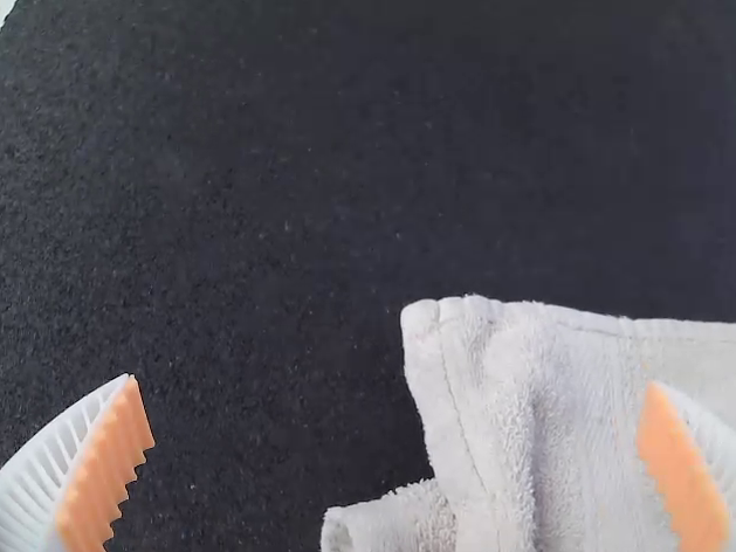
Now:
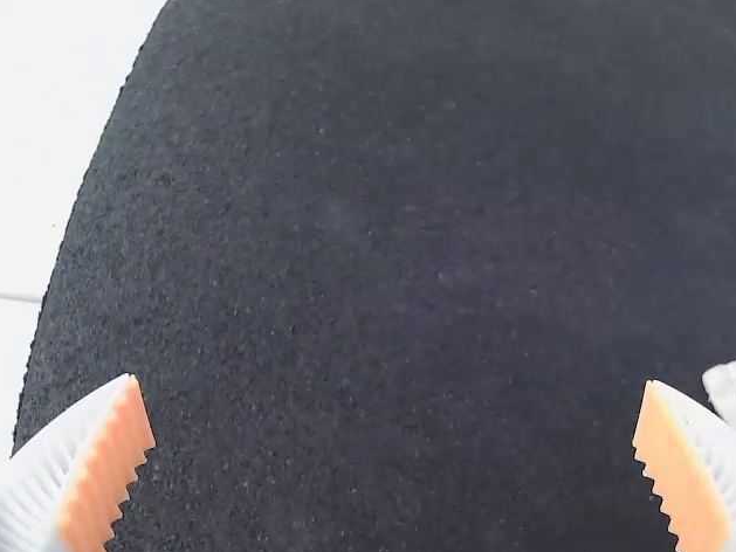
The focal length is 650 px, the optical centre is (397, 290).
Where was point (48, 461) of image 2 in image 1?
on the gripper
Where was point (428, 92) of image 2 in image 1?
[289, 22]
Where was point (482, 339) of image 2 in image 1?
[335, 297]
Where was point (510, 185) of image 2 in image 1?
[376, 114]
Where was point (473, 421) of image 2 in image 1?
[324, 395]
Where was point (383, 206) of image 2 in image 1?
[226, 152]
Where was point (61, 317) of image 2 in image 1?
out of view
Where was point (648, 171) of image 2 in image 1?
[548, 88]
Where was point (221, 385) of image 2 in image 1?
[55, 370]
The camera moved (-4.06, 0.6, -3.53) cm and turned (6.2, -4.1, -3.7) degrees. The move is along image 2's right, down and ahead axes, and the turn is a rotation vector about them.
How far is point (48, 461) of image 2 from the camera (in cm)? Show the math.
Match in image 1: it moves with the camera, so can't triangulate
Estimated depth ≈ 9.4 cm
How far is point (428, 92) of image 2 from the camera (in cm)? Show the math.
Match in image 1: (289, 22)
Lens distortion: too large to triangulate
Estimated depth ≈ 33.3 cm
